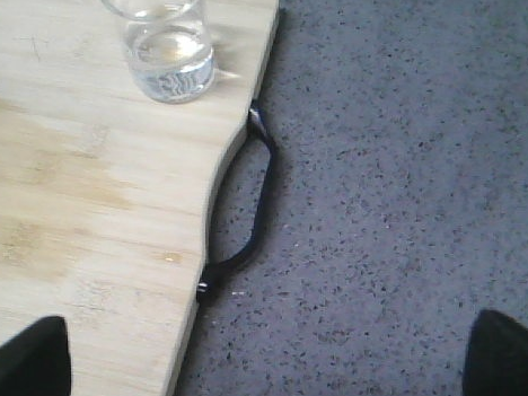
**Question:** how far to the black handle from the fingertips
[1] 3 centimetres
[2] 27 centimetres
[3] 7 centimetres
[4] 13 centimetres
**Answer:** 4

